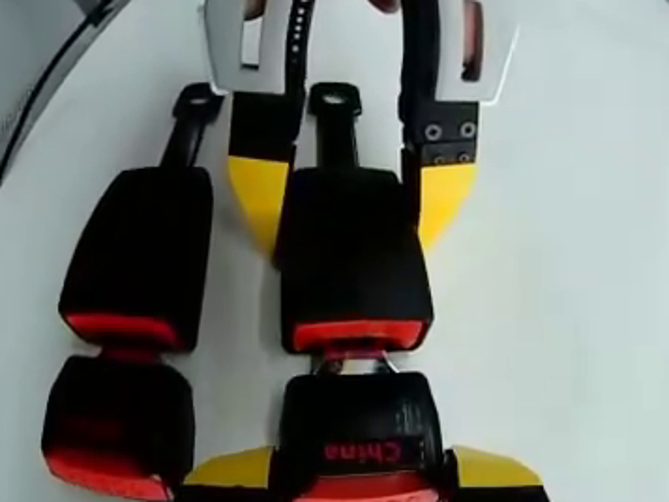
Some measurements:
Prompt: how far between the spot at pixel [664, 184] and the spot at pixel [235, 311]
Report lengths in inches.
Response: Approximately 11.9 in.

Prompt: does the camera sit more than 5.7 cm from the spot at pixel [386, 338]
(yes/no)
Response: Yes

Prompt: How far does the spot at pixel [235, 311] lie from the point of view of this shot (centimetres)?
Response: Depth: 14.9 cm.

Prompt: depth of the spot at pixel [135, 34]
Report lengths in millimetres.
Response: Approximately 259 mm.

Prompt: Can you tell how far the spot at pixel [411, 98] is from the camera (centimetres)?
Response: Around 11.8 cm.

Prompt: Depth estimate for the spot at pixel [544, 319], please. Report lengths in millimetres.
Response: That's 157 mm.

